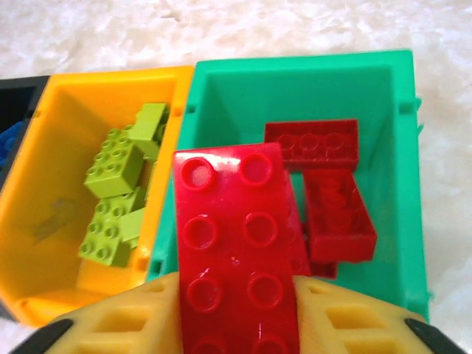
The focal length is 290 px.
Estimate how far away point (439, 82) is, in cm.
21.4
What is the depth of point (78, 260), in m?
0.238
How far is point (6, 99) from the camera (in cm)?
24.7
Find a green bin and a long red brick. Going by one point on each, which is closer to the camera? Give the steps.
Green bin: pixel (295, 88), depth ≈ 16.9 cm
Long red brick: pixel (237, 236), depth ≈ 7.9 cm
Comparison: 7.9 < 16.9
Answer: long red brick
